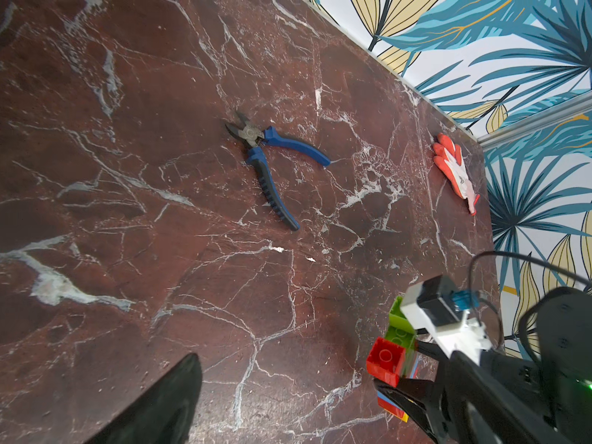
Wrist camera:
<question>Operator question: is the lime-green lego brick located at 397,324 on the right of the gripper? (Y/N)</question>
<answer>Y</answer>
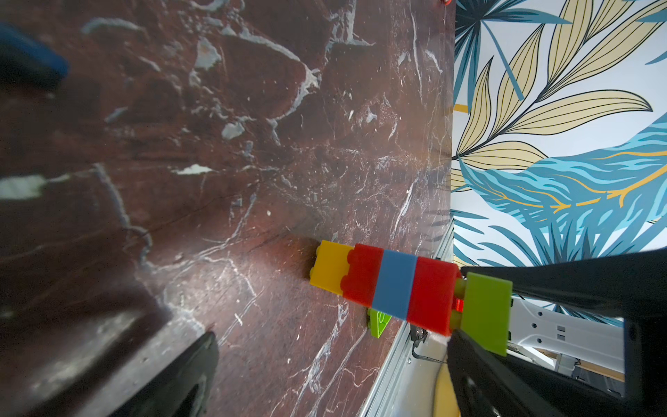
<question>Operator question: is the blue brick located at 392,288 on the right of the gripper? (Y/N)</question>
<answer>Y</answer>
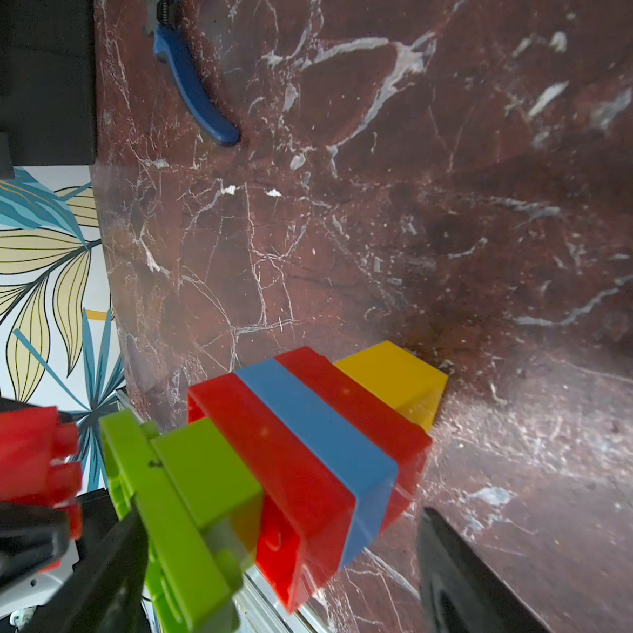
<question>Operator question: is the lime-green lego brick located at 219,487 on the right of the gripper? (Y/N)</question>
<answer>N</answer>
